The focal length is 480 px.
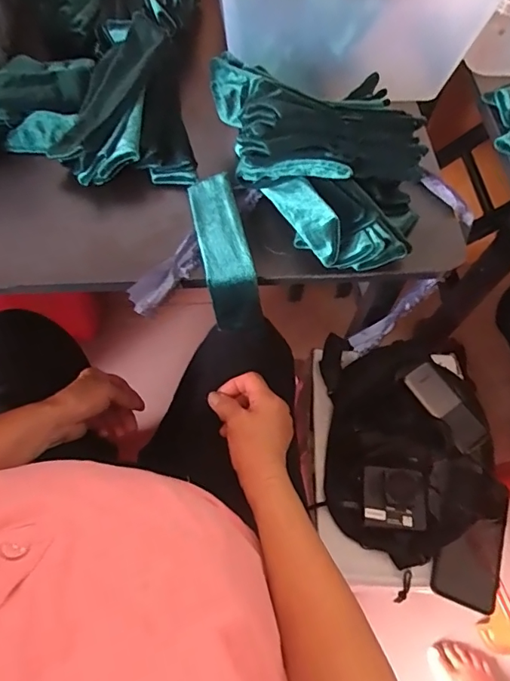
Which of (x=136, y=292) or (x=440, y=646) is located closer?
(x=136, y=292)

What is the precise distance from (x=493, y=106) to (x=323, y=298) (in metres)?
0.820

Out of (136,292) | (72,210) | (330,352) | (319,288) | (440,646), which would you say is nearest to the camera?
(136,292)

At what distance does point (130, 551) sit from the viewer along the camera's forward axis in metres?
0.275

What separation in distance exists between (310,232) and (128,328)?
86.7 cm

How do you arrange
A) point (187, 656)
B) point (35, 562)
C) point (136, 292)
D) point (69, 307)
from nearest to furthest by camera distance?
point (187, 656) → point (35, 562) → point (136, 292) → point (69, 307)

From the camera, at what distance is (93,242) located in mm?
454

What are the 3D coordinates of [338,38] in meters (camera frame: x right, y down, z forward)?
(0.090, -0.325, 0.507)

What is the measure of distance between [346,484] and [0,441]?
16.14 inches

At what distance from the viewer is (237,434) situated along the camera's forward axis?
1.583ft

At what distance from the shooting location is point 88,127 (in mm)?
463

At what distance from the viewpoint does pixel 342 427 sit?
638 millimetres

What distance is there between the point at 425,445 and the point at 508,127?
39.2 cm

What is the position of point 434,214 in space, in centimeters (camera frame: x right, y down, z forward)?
(18.7, -13.2, 49.3)

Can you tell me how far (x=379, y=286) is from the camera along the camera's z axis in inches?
25.31

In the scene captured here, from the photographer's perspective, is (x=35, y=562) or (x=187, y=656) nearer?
(x=187, y=656)

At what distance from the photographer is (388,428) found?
2.012 feet

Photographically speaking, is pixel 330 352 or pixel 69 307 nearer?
pixel 330 352

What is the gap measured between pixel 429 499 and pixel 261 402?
0.306 metres

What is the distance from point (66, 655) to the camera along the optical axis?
0.207m

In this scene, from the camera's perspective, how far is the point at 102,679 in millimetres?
199

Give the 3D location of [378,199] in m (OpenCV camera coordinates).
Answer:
(0.118, -0.135, 0.454)

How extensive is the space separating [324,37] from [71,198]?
316mm
